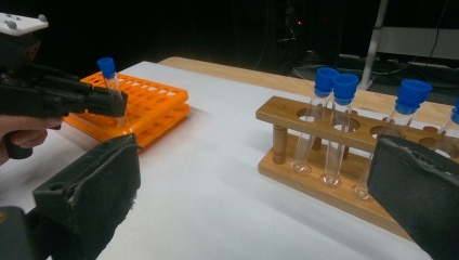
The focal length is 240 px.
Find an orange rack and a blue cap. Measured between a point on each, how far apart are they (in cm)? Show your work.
Orange rack: at (158, 108), depth ≈ 32.4 cm
Blue cap: at (415, 89), depth ≈ 14.8 cm
Gap across the image ≈ 21.5 cm
Depth gap = 32.4 − 14.8 = 17.6 cm
Distance = √(gap across the image² + depth gap²) = √(21.5² + 17.6²) = 27.8 cm
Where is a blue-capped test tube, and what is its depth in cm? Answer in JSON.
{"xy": [327, 73], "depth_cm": 18.1}
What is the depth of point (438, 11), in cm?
139.1
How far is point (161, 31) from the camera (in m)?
1.45
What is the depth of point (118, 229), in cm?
23.5
